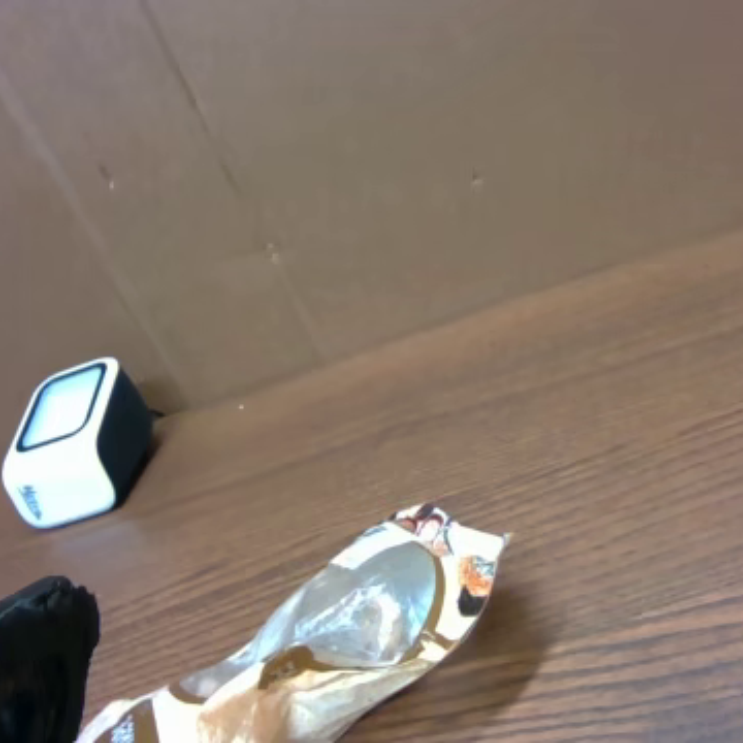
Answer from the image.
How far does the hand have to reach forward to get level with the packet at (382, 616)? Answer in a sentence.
Ignoring sideways offset, the packet at (382, 616) is ahead of the fingertips along the gripper's axis by 13.4 centimetres.
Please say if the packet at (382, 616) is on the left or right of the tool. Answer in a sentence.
To reach the packet at (382, 616), the hand has to go left.
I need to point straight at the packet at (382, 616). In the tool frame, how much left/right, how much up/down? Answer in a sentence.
The alignment correction needed for the packet at (382, 616) in the gripper frame is 2.3 centimetres to the left and 13.3 centimetres down.
